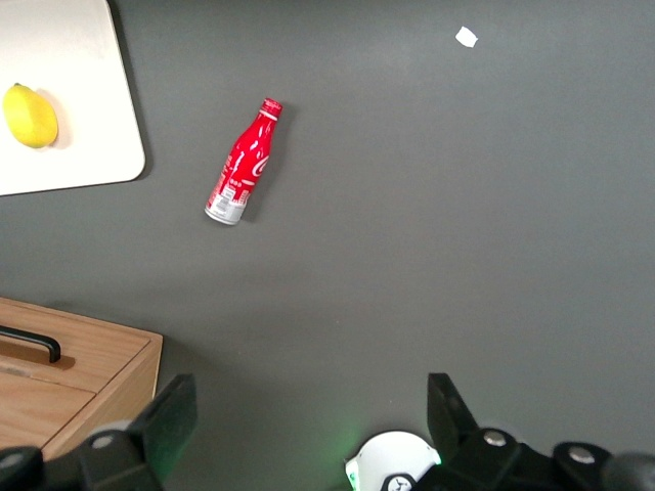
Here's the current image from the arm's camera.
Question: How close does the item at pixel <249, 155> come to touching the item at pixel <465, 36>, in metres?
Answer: 0.26

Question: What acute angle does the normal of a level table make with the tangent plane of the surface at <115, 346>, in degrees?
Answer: 6

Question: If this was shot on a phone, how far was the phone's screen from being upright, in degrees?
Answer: 75

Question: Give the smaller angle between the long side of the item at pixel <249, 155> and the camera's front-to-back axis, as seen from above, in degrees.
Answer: 24

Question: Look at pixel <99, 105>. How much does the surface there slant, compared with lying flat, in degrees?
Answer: 0

